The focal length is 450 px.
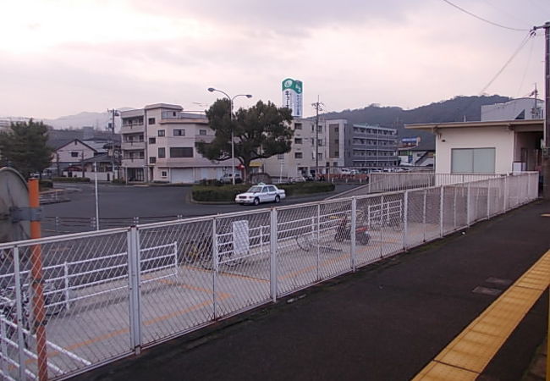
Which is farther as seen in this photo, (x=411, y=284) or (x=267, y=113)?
(x=267, y=113)

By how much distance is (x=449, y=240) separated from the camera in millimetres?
11102

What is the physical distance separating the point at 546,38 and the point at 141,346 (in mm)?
21486

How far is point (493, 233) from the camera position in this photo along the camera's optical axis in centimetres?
1216

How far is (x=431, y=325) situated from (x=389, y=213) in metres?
4.19

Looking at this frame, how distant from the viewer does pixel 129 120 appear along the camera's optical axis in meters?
72.1

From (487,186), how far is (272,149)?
106ft

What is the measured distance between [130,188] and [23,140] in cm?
1325

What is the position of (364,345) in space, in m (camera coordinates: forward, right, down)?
(4.91, 0.98, 1.70)

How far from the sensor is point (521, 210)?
17219 mm

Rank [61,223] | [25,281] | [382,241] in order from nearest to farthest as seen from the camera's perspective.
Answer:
1. [25,281]
2. [382,241]
3. [61,223]

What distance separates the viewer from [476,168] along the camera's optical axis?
81.6ft

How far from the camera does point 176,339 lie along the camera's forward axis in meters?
5.09

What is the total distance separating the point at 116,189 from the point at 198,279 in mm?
52976

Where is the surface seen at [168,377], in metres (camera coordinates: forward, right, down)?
(4.18, -1.00, 1.75)

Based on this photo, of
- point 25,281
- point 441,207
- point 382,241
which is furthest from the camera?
point 441,207

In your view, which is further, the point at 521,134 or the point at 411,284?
the point at 521,134

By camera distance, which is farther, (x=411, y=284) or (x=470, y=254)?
(x=470, y=254)

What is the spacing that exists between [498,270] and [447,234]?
12.3 ft

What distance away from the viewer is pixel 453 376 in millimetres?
4148

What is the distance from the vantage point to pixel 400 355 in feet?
15.2

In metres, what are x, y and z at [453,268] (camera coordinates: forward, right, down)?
(8.34, 3.33, 1.46)

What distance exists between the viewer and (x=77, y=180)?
242 ft
